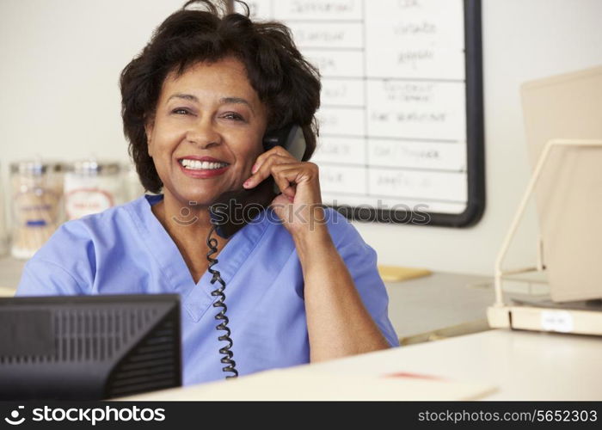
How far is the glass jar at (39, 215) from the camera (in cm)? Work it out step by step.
Opposite edges: (28, 161), (28, 258)
Real span ≈ 15.9 cm
Apparent span = 258 - 161 = 97 px
Focal length ≈ 1710 px
Depth = focal length · real span / apparent span = 1710 · 15.9 / 97 = 280.3 cm
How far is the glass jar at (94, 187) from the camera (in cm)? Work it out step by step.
Opposite edges: (63, 190), (125, 190)
Real span ≈ 9.8 cm
Apparent span = 125 - 63 = 62 px
Depth = focal length · real span / apparent span = 1710 · 9.8 / 62 = 270.3 cm
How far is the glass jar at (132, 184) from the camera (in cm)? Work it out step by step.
Opposite edges: (130, 163), (135, 199)
Real span ≈ 6.0 cm
Apparent span = √((135 - 130)² + (199 - 163)²) = 36 px
Depth = focal length · real span / apparent span = 1710 · 6.0 / 36 = 285.0 cm
